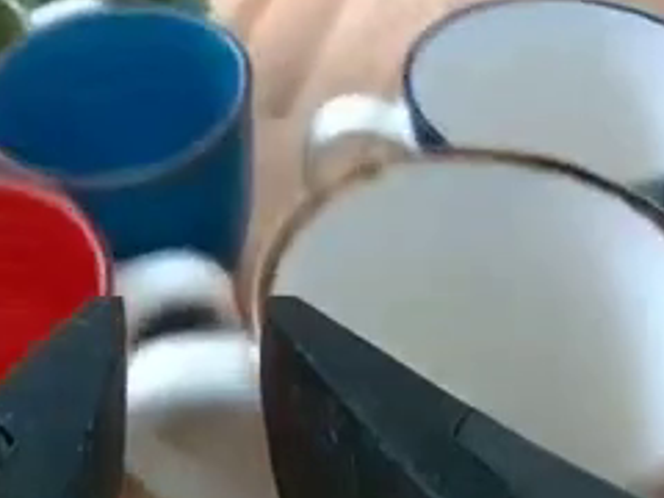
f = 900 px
Prompt: Which has the larger depth value, the spot at pixel (114, 100) or the spot at pixel (496, 231)?
Response: the spot at pixel (114, 100)

Prompt: I want to know how far the spot at pixel (278, 95) is from the camera. [meters]
Response: 0.49 meters

Prompt: Which has the larger depth value, the spot at pixel (51, 29) or the spot at pixel (349, 361)?
Response: the spot at pixel (51, 29)

Prompt: Less than 0.19 meters between the lens and the spot at pixel (369, 474)? Answer yes or no.
Response: yes

Prompt: From this vantage point, how far off is the spot at pixel (181, 236)? [meters]
Response: 0.27 meters

